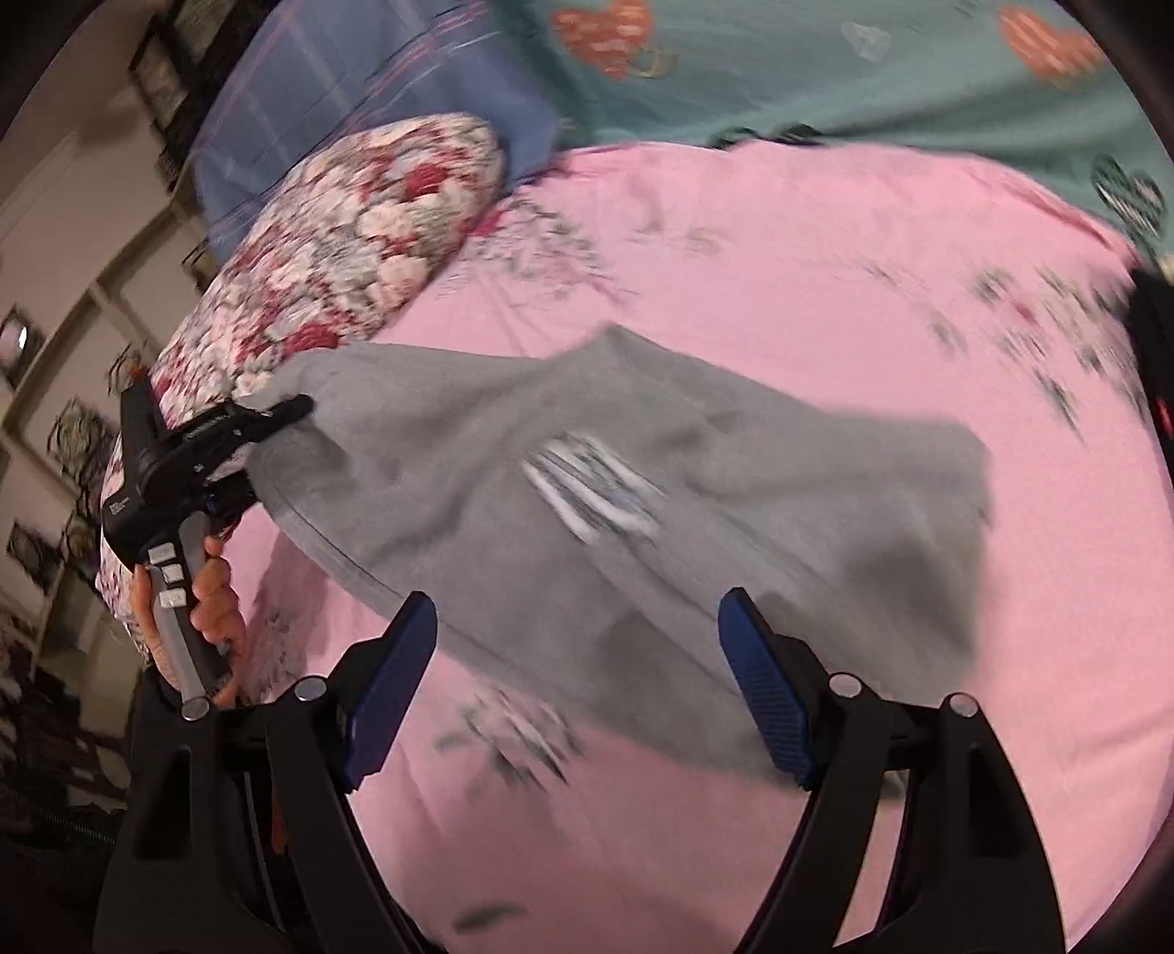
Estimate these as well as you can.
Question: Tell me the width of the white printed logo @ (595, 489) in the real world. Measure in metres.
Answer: 0.05 m

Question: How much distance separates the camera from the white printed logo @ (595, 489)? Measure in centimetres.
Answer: 25 cm

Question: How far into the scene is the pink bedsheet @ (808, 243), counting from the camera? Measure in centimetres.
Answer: 32 cm

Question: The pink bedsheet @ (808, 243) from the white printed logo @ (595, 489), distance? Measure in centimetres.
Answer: 30 cm

